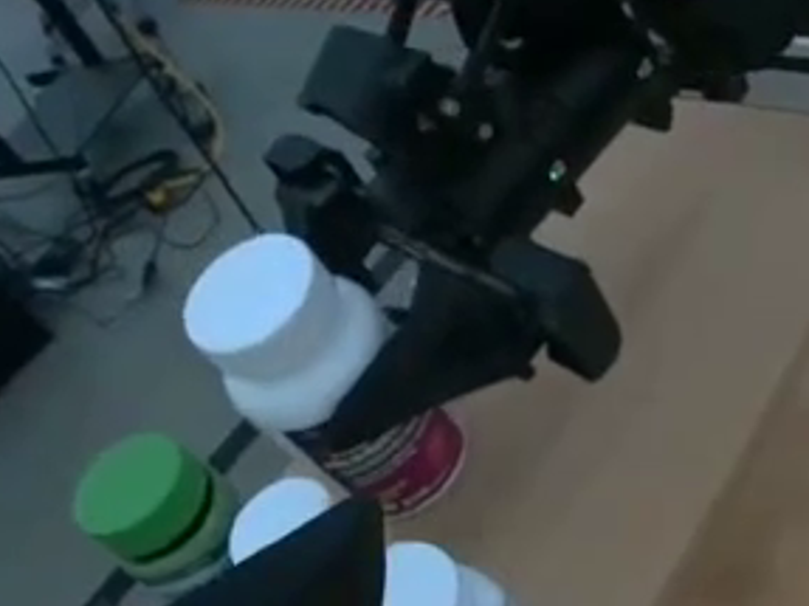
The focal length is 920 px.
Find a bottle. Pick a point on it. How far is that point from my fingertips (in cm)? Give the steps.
Where the fingertips would meet: at (619, 543), depth: about 11.0 cm
Bottle: at (286, 322), depth: about 30.9 cm
Ahead = object depth - fingertip depth = 30.9 - 11.0 = 19.9 cm
Right of the fingertips: about -9.4 cm
Down from the fingertips: about -4.0 cm
Straight-line distance = sqrt(ahead^2 + right^2 + down^2) = sqrt(19.9^2 + (-9.4)^2 + (-4.0)^2) = 22.4 cm
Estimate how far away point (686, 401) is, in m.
0.40
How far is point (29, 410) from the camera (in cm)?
215.1
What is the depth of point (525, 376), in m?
0.34
